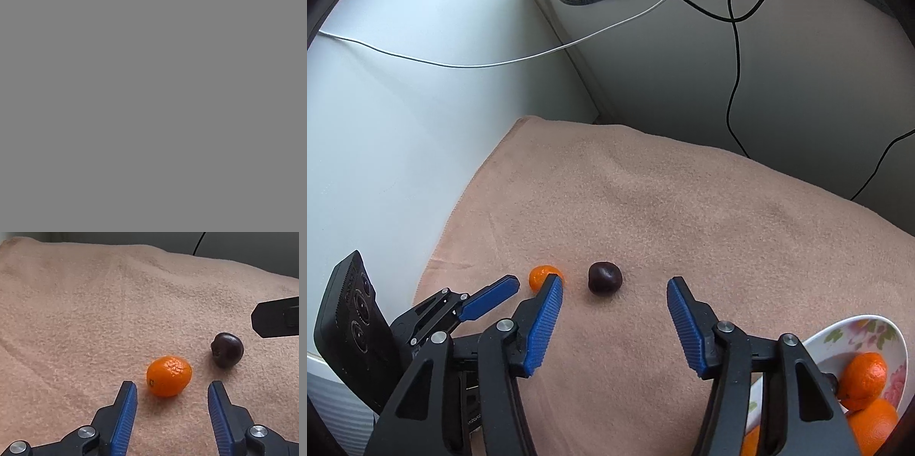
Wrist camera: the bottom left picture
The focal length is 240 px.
### width of the small tangerine at [169, 375]?
[A] 0.06 m
[B] 0.03 m
[C] 0.04 m
B

### closer to camera: the dark plum at [227, 350] or the small tangerine at [169, 375]?
[A] the small tangerine
[B] the dark plum
A

### What's the depth of the peach cloth at [44, 322] in this frame?
[A] 0.32 m
[B] 0.16 m
B

